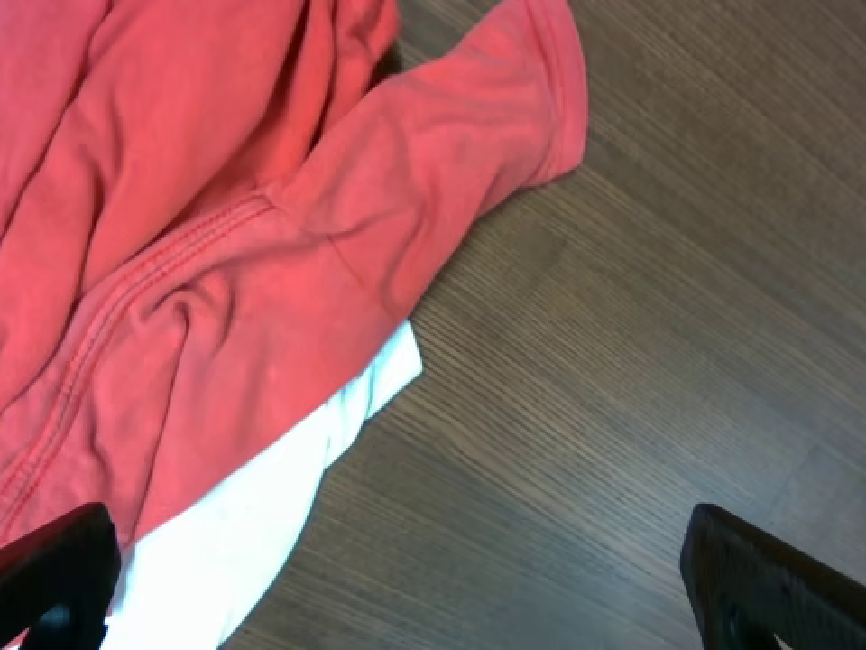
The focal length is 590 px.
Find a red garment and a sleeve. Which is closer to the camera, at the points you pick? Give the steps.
Red garment: at (20, 161), depth ≈ 17.0 cm
Sleeve: at (462, 132), depth ≈ 20.5 cm
Comparison: 17.0 < 20.5
Closer: red garment
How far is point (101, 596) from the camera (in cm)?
9.0
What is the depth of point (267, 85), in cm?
17.8
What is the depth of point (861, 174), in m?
0.276
